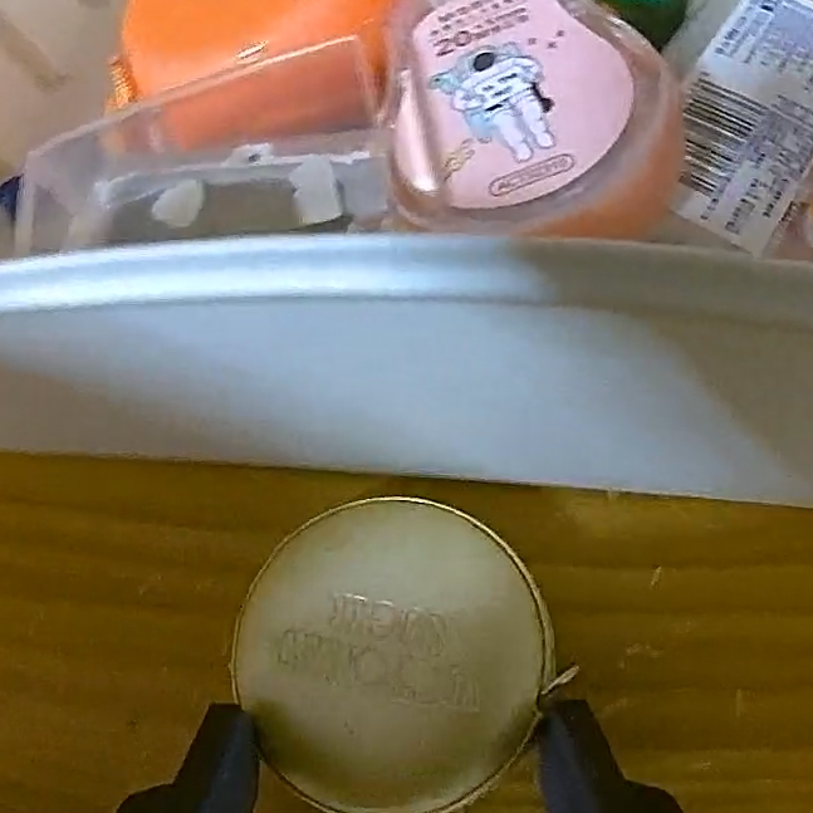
How wide does the round tin at x=393, y=656 measure? Measure in centimeters.
5.3 centimetres.
Which one's further back, the white plastic bin at x=391, y=264 or the round tin at x=393, y=656?
The round tin.
